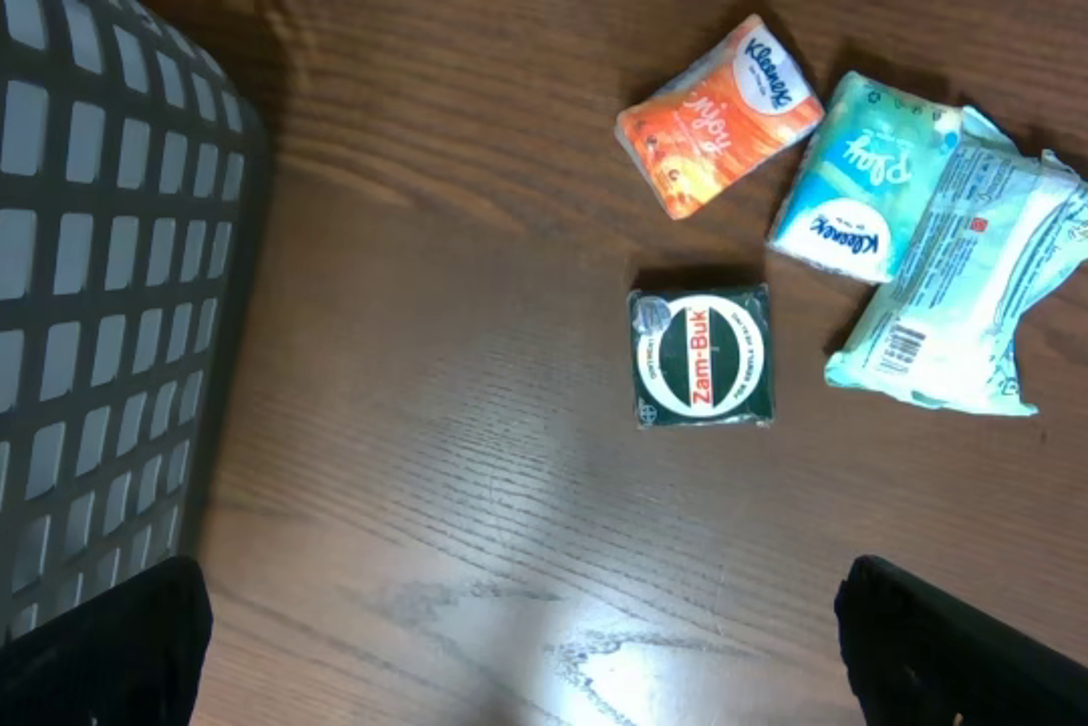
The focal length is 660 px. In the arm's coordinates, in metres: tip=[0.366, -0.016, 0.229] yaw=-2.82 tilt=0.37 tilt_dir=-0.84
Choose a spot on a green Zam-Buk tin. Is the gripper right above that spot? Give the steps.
Green Zam-Buk tin: pixel (702, 335)
Where the gripper would land: (587, 374)
Gap right in the picture ~ 0.052 m
Gap up in the picture ~ 0.023 m
Picture right, in the arm's axes = (cos(yaw), sin(yaw)) = (cos(-2.82), sin(-2.82)) = (-0.949, -0.316)
Picture up, in the arm's axes = (-sin(yaw), cos(yaw)) = (0.316, -0.949)
Move = gap right * picture right + gap up * picture up = 0.052 * (-0.949, -0.316) + 0.023 * (0.316, -0.949) = (-0.042, -0.038) m
New position = tip + move = (0.366, -0.016) + (-0.042, -0.038) = (0.324, -0.054) m
Distance to move = sqrt((-0.042)**2 + (-0.038)**2) = 0.057 m
Lined up (within 0.02 m)? 0.057 >= 0.02, so no
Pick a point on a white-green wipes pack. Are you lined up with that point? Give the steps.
White-green wipes pack: pixel (1020, 220)
Where the gripper would land: (587, 374)
Gap right in the picture ~ 0.169 m
Gap up in the picture ~ 0.071 m
Picture right, in the arm's axes = (cos(yaw), sin(yaw)) = (cos(-2.82), sin(-2.82)) = (-0.949, -0.316)
Picture up, in the arm's axes = (-sin(yaw), cos(yaw)) = (0.316, -0.949)
Move = gap right * picture right + gap up * picture up = 0.169 * (-0.949, -0.316) + 0.071 * (0.316, -0.949) = (-0.138, -0.121) m
New position = tip + move = (0.366, -0.016) + (-0.138, -0.121) = (0.228, -0.137) m
Distance to move = sqrt((-0.138)**2 + (-0.121)**2) = 0.184 m
Lined up (within 0.02 m)? 0.184 >= 0.02, so no
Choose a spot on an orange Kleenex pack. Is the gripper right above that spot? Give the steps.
Orange Kleenex pack: pixel (738, 109)
Where the gripper would land: (587, 374)
Gap right in the picture ~ 0.061 m
Gap up in the picture ~ 0.117 m
Picture right, in the arm's axes = (cos(yaw), sin(yaw)) = (cos(-2.82), sin(-2.82)) = (-0.949, -0.316)
Picture up, in the arm's axes = (-sin(yaw), cos(yaw)) = (0.316, -0.949)
Move = gap right * picture right + gap up * picture up = 0.061 * (-0.949, -0.316) + 0.117 * (0.316, -0.949) = (-0.021, -0.130) m
New position = tip + move = (0.366, -0.016) + (-0.021, -0.130) = (0.345, -0.146) m
Distance to move = sqrt((-0.021)**2 + (-0.130)**2) = 0.132 m
Lined up (within 0.02 m)? 0.132 >= 0.02, so no
